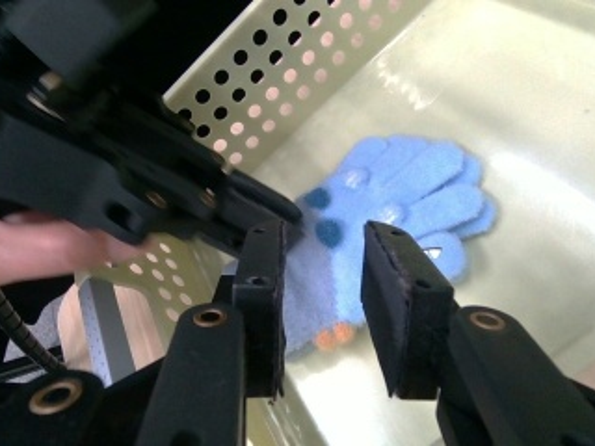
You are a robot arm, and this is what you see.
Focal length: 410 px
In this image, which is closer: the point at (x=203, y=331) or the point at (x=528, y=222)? The point at (x=203, y=331).
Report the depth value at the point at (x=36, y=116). Around 4.7 in.
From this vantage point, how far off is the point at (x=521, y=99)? Around 8.1 in.
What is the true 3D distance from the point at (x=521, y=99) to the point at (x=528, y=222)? Around 2.6 in.
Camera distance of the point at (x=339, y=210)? Around 8.0 in.
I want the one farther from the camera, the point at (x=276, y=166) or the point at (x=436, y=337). The point at (x=276, y=166).
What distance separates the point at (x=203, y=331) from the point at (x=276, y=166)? Around 8.4 in.
